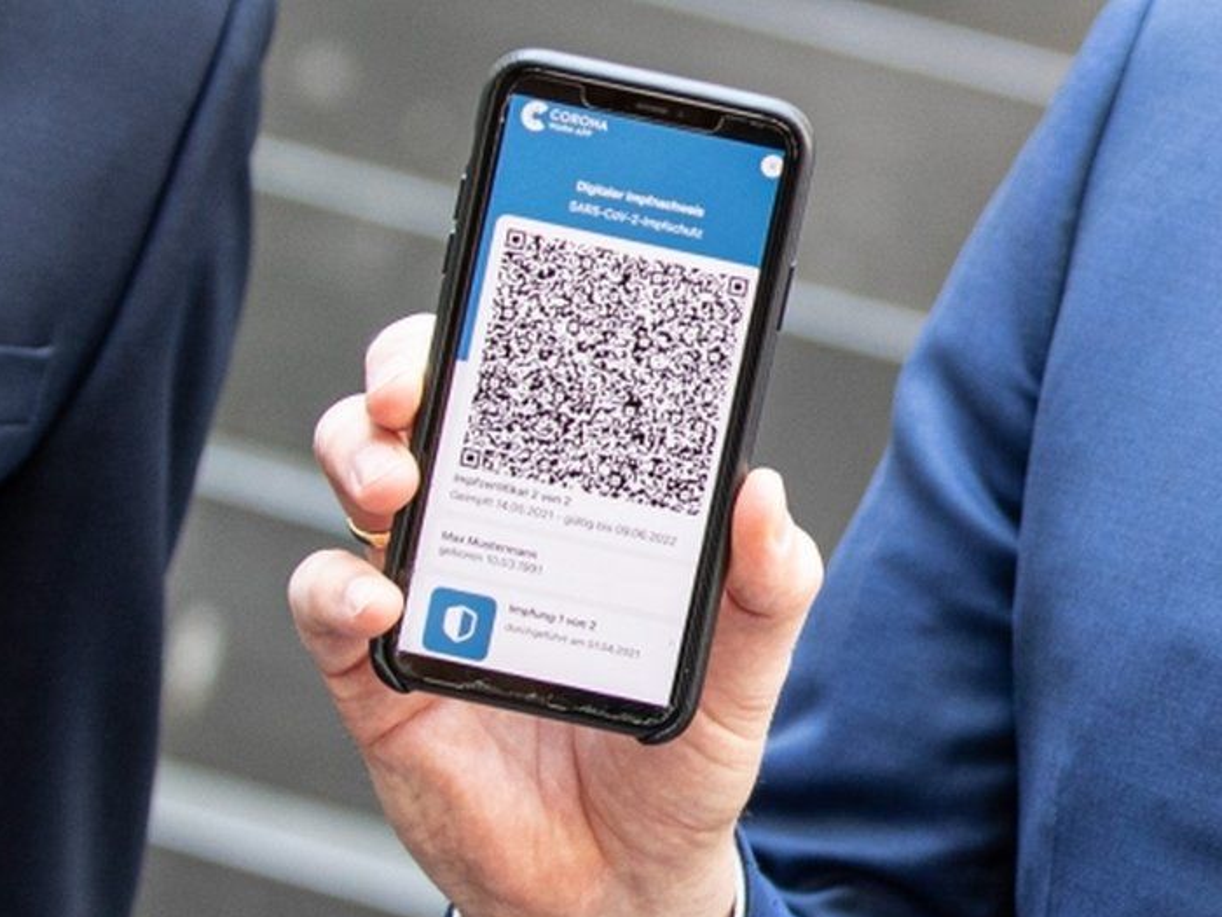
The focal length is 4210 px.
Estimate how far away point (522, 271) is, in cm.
95.2
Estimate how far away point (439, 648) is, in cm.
96.2
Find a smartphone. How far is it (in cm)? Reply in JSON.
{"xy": [592, 392], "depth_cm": 94.9}
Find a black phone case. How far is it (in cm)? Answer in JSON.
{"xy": [742, 400], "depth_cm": 94.7}
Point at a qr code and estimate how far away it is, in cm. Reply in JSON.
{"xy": [606, 372], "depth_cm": 94.9}
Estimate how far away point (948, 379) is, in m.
1.080
